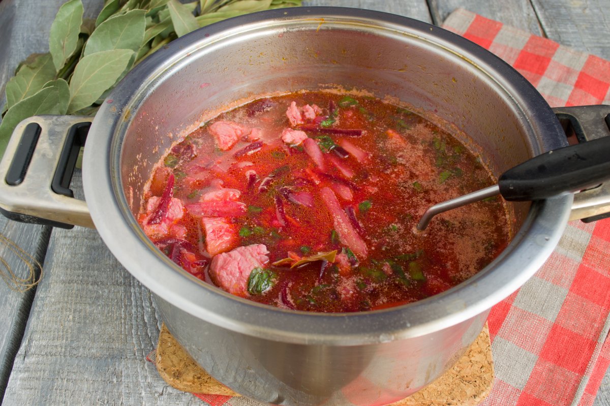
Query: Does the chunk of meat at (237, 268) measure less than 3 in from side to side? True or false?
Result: True.
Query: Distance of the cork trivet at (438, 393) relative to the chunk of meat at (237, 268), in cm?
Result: Approximately 13.6 cm.
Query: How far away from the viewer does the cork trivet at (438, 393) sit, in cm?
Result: Roughly 46.6 cm.
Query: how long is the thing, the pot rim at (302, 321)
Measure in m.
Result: My estimate is 0.232 m.
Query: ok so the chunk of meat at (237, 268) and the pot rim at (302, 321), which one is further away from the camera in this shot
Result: That's the chunk of meat.
